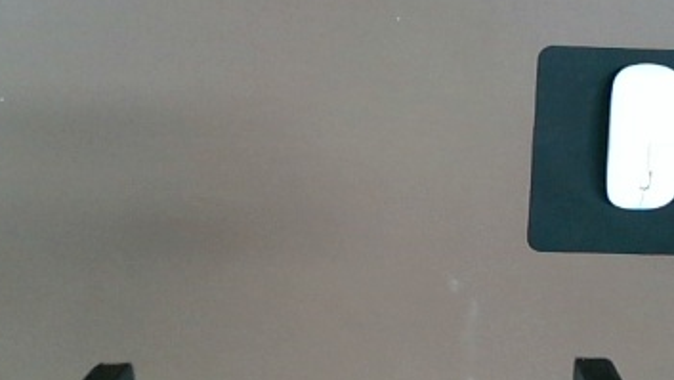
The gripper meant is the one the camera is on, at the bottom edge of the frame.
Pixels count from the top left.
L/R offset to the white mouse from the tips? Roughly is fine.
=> The side-to-side move that centers the gripper on the white mouse is 19cm right.
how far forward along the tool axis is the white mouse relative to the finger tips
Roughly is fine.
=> Along the tool axis, the white mouse sits beyond the tool tip by 39cm.
